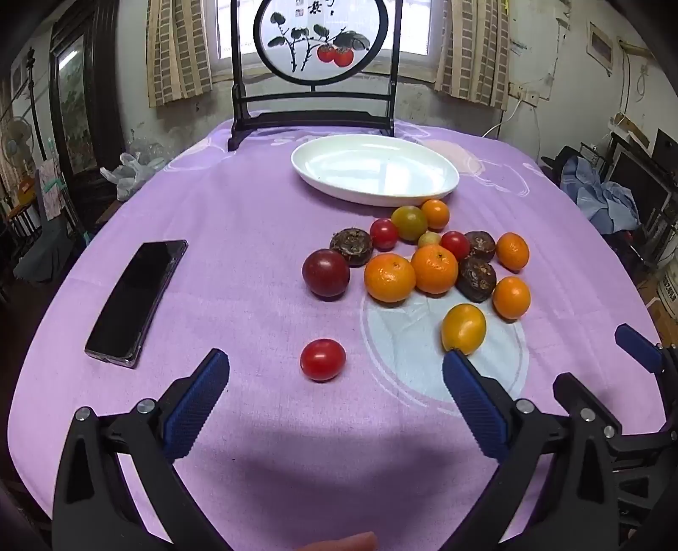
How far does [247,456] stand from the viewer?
131 millimetres

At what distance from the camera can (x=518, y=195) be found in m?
0.37

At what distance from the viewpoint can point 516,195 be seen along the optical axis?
37.1 cm

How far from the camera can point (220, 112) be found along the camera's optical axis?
3.229 feet

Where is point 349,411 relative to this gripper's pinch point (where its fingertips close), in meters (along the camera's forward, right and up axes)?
(0.026, 0.010, -0.052)

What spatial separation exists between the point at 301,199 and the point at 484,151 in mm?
484

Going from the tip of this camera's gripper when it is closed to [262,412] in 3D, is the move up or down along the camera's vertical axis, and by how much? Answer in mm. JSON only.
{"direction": "down", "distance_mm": 54}

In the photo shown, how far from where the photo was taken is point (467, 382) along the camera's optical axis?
0.279ft

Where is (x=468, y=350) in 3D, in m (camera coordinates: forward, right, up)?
(0.166, 0.096, -0.051)

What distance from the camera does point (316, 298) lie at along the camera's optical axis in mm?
221

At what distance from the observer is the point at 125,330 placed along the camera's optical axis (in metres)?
0.18

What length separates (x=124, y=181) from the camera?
81.3cm

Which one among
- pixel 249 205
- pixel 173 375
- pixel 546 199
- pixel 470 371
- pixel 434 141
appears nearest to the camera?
pixel 470 371

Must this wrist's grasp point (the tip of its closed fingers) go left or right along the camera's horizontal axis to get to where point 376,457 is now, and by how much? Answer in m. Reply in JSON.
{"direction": "right", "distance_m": 0.027}

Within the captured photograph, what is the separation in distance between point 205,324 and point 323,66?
20.71 inches

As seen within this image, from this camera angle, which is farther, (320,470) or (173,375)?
(173,375)

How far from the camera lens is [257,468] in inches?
4.97

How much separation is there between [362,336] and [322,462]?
0.10m

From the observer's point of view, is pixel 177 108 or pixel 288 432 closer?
pixel 288 432

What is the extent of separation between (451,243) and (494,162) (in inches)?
16.06

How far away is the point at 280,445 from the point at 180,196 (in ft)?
1.20

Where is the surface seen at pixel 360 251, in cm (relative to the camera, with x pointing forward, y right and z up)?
(24.1, 2.4, 2.6)

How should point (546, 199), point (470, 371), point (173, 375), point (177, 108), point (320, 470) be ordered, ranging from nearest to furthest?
1. point (470, 371)
2. point (320, 470)
3. point (173, 375)
4. point (546, 199)
5. point (177, 108)

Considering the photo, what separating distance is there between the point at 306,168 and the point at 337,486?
0.39 m

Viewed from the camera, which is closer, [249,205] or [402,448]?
[402,448]

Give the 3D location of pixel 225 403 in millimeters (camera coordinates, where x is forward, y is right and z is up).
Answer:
(155, -76, -86)

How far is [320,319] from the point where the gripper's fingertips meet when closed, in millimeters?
77
